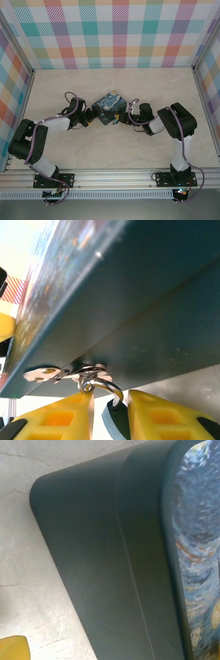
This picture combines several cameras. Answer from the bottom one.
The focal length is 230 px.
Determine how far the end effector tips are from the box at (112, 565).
37 mm in a straight line.

